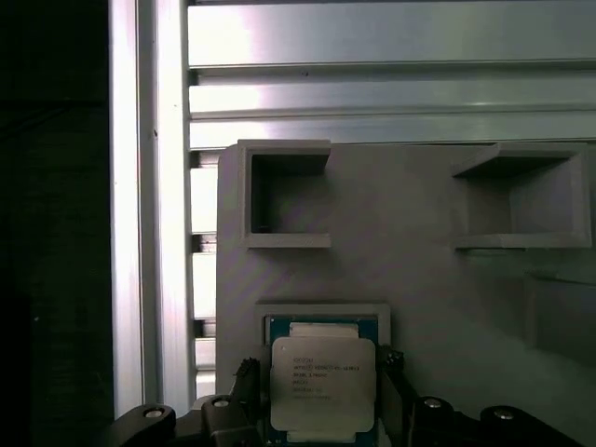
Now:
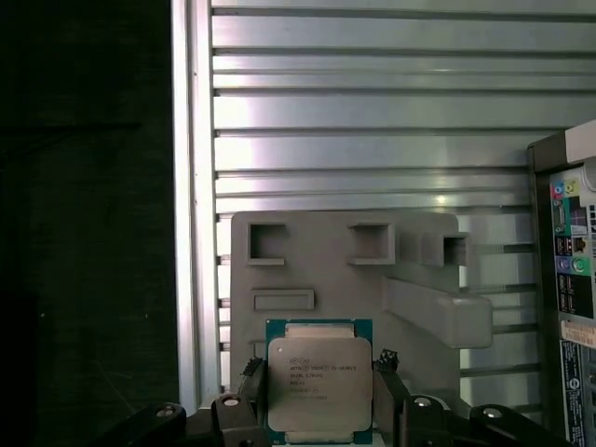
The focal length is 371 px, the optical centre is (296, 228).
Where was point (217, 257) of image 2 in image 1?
[191, 235]
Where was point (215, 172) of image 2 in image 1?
[190, 74]
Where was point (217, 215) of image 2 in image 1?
[192, 155]
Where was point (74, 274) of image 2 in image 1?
[72, 272]
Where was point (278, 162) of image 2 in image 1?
[308, 52]
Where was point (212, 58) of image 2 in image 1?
out of view
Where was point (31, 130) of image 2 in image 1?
[22, 111]
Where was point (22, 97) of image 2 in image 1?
[13, 74]
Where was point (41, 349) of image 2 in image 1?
[35, 358]
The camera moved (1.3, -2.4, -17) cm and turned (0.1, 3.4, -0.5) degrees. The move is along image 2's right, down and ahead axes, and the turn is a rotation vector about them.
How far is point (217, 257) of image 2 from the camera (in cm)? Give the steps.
Same point in image 1: (191, 235)
Lens distortion: small
With the camera's turn undone = (191, 235) rotated by (-0.1, -3.4, 0.5) degrees = (167, 235)
Parallax in x = 167 - 217 = -50 px
Pixels from centre = 167 - 296 = -129 px
Depth = (focal length * move right - pixels from centre * move ahead) / parallax = (371 * 1.3 - (-129) * (-17)) / (-50) = (482.3 - 2193) / (-50) = -1710.7 / (-50) = 34.2 cm
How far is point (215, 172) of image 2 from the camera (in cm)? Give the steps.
Same point in image 1: (190, 74)
Lens distortion: small
With the camera's turn undone = (190, 74) rotated by (-0.1, -3.4, 0.5) degrees = (167, 71)
Parallax in y = 71 - 172 = -101 px
Pixels from centre = 71 - 228 = -157 px
Depth = (focal length * move down - pixels from centre * move ahead) / parallax = (371 * (-2.4) - (-157) * (-17)) / (-101) = (-890.4 - 2669) / (-101) = -3559.4 / (-101) = 35.2 cm
